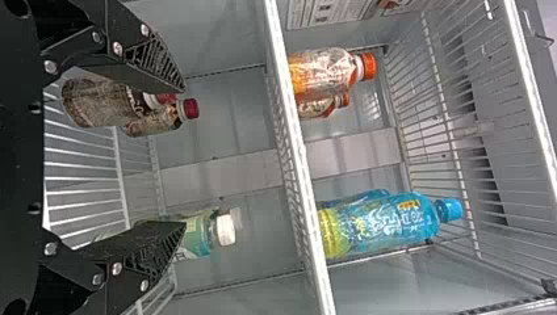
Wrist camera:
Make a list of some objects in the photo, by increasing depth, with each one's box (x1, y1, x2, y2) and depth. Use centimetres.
dark bottle with red cap: [62, 79, 177, 127]; 35.2 cm
blue plastic bottle: [318, 193, 464, 259]; 35.6 cm
green bottle with white cap: [166, 209, 239, 260]; 37.4 cm
orange-capped bottle: [289, 47, 377, 104]; 37.5 cm
dark bottle with red cap: [126, 98, 200, 138]; 49.4 cm
blue plastic bottle: [315, 189, 390, 210]; 49.5 cm
orange-capped bottle: [297, 93, 349, 121]; 51.5 cm

